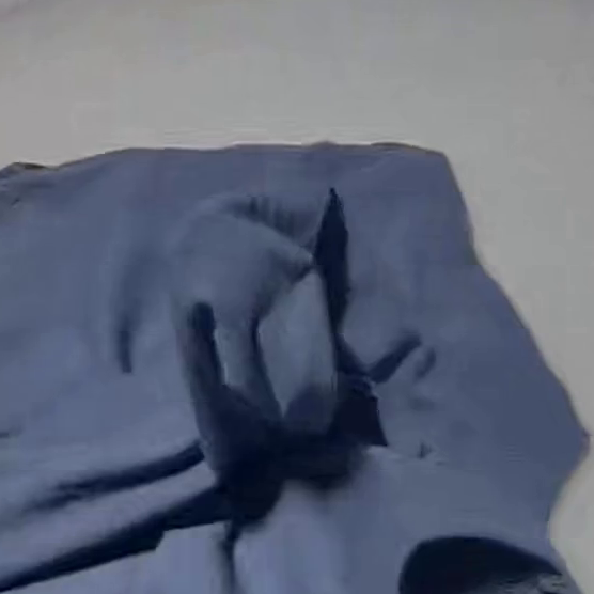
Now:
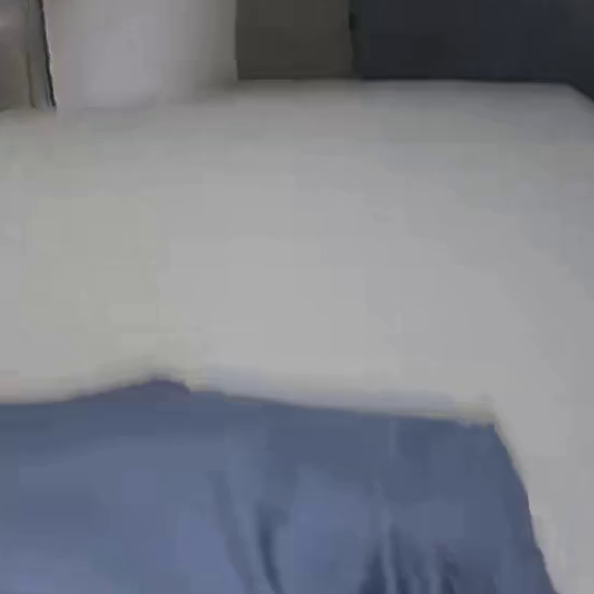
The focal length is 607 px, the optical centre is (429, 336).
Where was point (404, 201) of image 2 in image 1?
[337, 38]
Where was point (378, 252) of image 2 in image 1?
[296, 110]
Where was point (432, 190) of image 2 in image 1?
[376, 20]
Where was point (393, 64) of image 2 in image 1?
out of view
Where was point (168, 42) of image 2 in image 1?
out of view
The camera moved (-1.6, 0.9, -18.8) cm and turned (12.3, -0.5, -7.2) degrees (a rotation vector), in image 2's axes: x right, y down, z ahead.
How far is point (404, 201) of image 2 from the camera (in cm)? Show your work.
Same point in image 1: (337, 38)
Lens distortion: too large to triangulate
Depth by eye ≈ 65.2 cm
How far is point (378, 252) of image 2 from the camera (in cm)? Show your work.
Same point in image 1: (296, 110)
Lens distortion: too large to triangulate
Depth by eye ≈ 53.9 cm
